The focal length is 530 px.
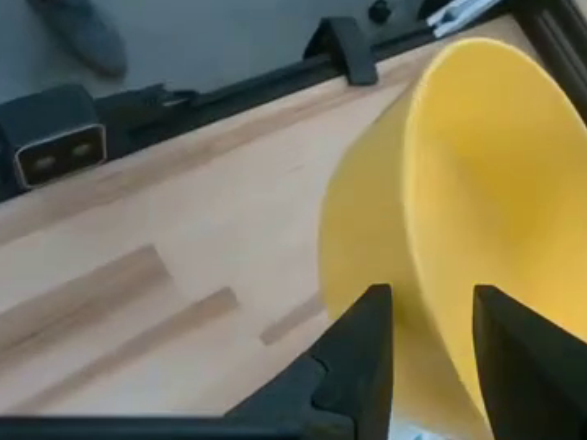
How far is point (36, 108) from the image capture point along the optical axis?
277mm

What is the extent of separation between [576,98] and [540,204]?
368mm

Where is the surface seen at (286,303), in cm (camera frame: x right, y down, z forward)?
(-0.3, 5.2, 33.7)

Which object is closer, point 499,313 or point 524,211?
point 499,313

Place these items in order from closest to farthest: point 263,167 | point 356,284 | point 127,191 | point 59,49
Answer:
point 356,284 < point 127,191 < point 263,167 < point 59,49

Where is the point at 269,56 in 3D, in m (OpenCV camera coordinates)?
(-0.056, -0.421, 1.378)

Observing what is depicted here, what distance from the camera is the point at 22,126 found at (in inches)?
10.71

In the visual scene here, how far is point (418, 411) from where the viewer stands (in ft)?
0.39

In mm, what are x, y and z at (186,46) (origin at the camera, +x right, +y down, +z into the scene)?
(-249, -416, 1312)

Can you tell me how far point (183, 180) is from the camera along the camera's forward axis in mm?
342

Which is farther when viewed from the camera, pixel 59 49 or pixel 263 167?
pixel 59 49

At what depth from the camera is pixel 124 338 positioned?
12.01 inches

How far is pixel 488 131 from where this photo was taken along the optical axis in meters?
0.17

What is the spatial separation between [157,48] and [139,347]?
1112 mm

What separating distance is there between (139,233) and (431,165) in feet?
0.67

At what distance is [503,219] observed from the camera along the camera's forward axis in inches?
7.34

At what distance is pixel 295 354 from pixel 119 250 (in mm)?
119

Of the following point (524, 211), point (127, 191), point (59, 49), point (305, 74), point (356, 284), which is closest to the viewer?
point (356, 284)

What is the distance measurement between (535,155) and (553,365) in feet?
0.42

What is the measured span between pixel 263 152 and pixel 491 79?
0.727 ft

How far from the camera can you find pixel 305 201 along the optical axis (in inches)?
14.27

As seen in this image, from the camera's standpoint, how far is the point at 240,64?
134.2 centimetres

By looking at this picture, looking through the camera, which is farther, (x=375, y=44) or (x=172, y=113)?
(x=375, y=44)
